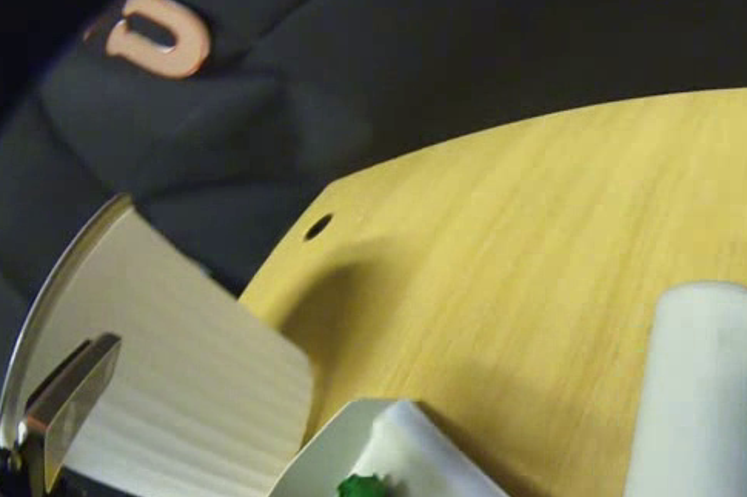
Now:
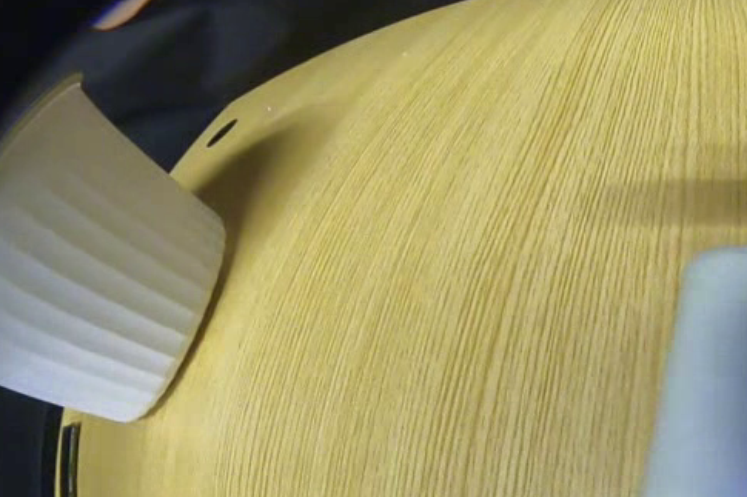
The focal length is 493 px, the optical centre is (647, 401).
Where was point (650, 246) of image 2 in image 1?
hidden
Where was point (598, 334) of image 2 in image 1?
hidden
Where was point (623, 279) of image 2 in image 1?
hidden
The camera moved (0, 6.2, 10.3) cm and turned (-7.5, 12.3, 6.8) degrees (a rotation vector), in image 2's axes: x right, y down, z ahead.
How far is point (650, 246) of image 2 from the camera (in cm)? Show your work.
Same point in image 1: hidden, so can't triangulate
Estimated depth ≈ 17.9 cm
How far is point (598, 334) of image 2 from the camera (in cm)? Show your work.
Same point in image 1: hidden, so can't triangulate
Estimated depth ≈ 17.0 cm
